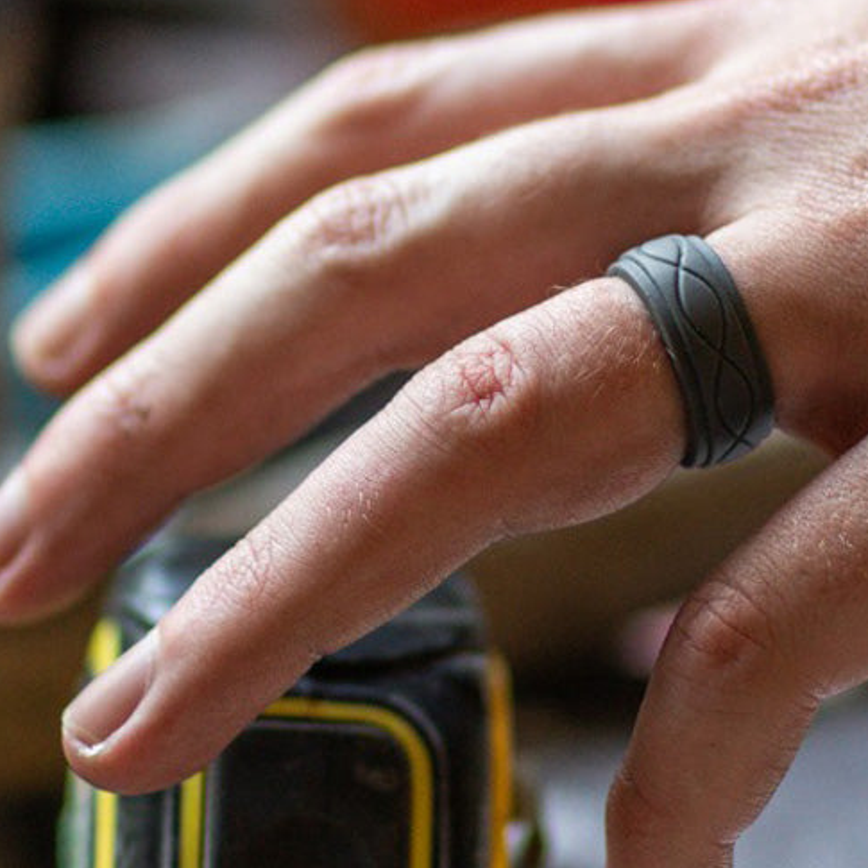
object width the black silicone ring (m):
0.008
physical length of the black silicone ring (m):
0.022
